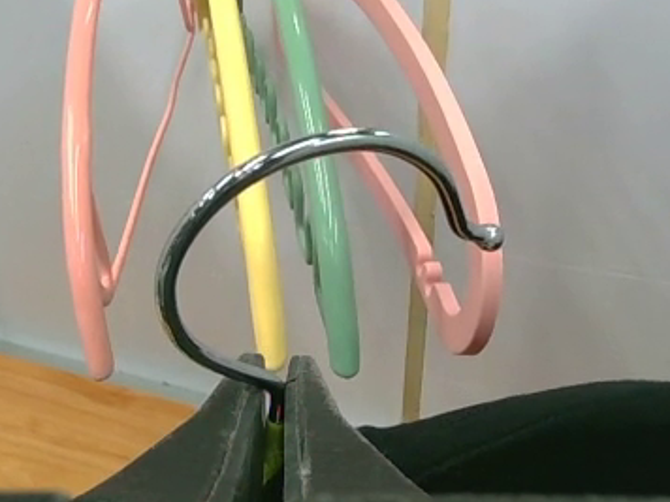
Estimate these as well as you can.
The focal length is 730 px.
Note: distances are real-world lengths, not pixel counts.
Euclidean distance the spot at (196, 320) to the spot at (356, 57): 344 millimeters.
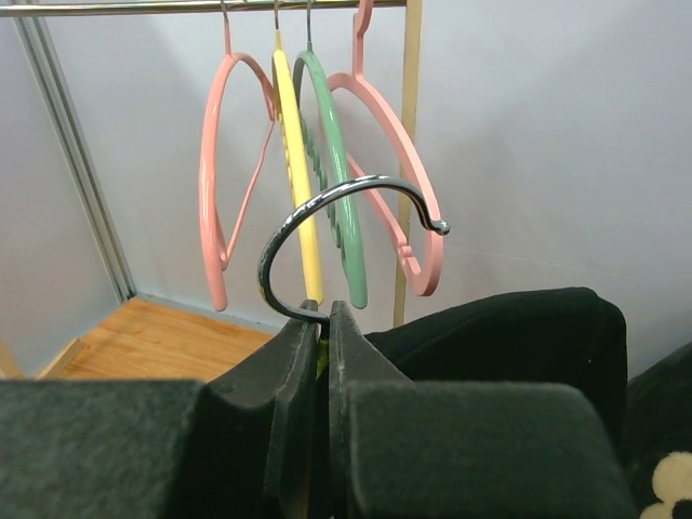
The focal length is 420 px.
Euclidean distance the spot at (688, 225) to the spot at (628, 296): 119 millimeters.
